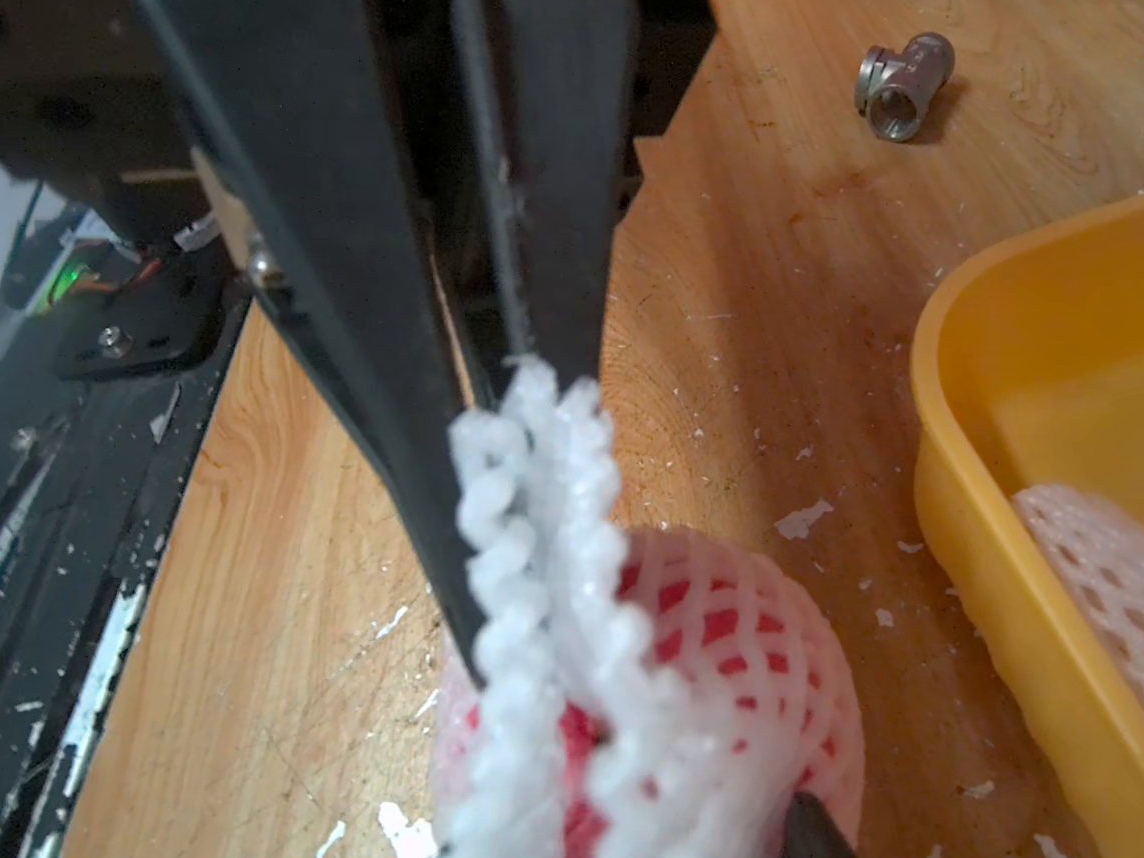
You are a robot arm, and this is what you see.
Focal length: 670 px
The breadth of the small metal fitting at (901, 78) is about four centimetres.
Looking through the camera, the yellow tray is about twenty-one centimetres away.
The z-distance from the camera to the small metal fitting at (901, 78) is thirty-one centimetres.
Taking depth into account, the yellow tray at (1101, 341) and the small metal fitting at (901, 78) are sixteen centimetres apart.
